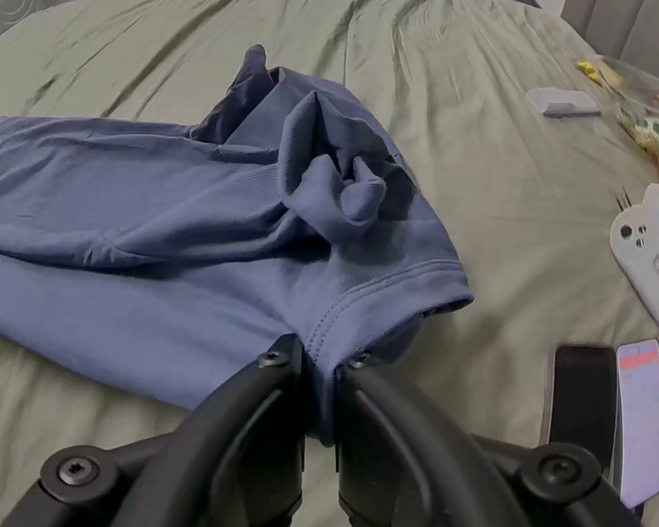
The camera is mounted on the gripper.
* **the spot at (x=75, y=2) depth (from camera):** 611 millimetres.
* **nearer to lens (the spot at (x=556, y=348) / the spot at (x=118, y=25)):** The spot at (x=556, y=348).
* **measured depth of the spot at (x=589, y=163):** 323 millimetres.
* **depth of the spot at (x=541, y=327):** 237 millimetres.
* **relative depth the spot at (x=534, y=21) wrt the spot at (x=474, y=306):** 299 millimetres.
* **the spot at (x=556, y=348)–the spot at (x=474, y=306) distance:** 84 millimetres.
